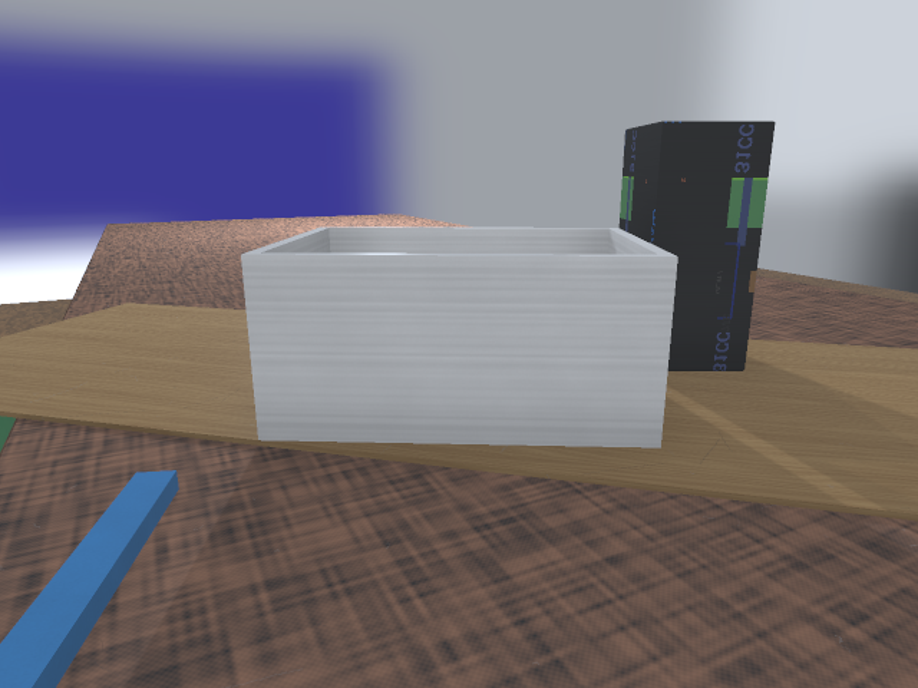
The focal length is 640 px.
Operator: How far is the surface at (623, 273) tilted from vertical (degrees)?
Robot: 0
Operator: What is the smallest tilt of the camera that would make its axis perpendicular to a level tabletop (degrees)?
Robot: 74
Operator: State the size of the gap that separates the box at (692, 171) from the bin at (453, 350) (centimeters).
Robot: 1.5
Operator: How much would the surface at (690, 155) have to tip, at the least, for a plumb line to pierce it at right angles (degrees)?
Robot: 90
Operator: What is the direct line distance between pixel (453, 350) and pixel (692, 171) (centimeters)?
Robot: 18.1
